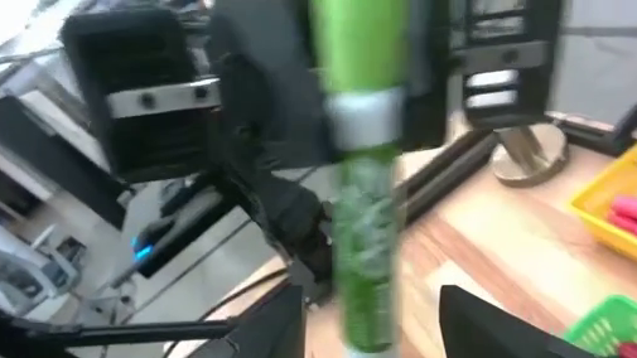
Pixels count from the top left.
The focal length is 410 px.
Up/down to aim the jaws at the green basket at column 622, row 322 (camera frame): Down
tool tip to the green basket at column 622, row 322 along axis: 183 mm
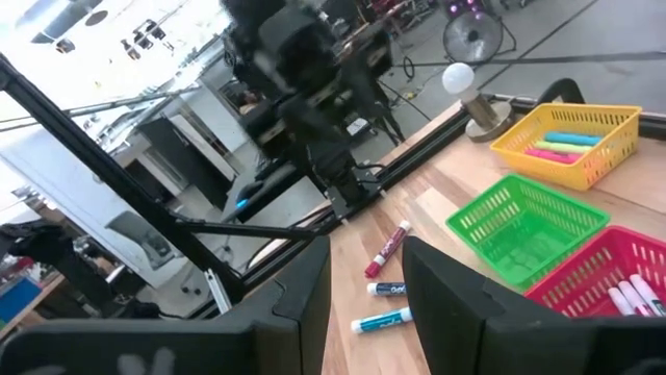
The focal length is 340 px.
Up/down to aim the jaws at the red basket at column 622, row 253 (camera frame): Down
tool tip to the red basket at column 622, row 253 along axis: 164 mm
